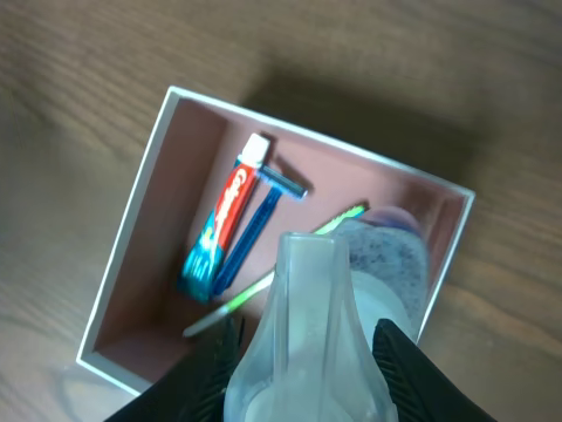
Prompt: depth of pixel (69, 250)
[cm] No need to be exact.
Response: 37 centimeters or so.

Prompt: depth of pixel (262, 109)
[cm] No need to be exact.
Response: 32 centimeters or so.

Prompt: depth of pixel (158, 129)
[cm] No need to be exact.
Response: 24 centimeters or so.

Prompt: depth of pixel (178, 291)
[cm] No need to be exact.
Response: 33 centimeters or so.

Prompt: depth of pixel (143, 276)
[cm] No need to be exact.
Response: 28 centimeters or so.

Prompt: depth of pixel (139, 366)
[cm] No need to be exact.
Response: 26 centimeters or so.

